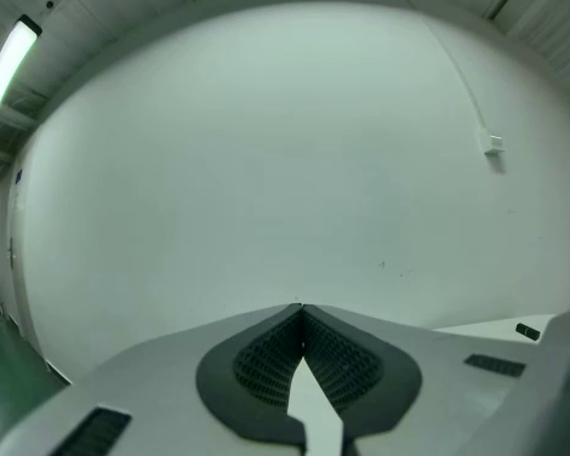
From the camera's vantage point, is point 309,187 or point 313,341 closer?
point 313,341

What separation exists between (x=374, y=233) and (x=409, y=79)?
1.926 feet

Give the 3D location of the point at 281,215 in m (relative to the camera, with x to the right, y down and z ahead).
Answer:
(-0.009, -0.034, 0.495)

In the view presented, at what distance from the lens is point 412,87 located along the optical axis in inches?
17.65

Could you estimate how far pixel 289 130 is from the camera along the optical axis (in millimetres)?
498

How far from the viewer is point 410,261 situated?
17.65 inches

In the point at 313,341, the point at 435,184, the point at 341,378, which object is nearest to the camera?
the point at 341,378

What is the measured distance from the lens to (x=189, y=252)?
0.53 meters

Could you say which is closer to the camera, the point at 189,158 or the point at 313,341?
the point at 313,341

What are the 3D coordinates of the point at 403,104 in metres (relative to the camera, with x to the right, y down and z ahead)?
(0.384, -0.406, 0.454)

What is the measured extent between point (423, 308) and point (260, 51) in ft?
3.46

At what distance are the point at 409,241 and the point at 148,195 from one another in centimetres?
83.4

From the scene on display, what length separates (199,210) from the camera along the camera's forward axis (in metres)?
0.52

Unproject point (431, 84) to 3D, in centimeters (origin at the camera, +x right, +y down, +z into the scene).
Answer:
(53.4, -53.4, 43.8)

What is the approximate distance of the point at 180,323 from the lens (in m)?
0.53

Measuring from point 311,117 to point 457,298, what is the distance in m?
0.74

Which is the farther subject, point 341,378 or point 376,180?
point 376,180

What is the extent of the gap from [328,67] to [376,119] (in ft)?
0.86

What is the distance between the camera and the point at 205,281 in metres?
0.52

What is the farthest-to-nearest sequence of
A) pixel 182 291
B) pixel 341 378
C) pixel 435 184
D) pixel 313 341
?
pixel 182 291
pixel 435 184
pixel 313 341
pixel 341 378

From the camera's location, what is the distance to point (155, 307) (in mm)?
538

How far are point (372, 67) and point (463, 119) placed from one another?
0.39 metres

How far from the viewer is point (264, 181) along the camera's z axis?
1.650 ft
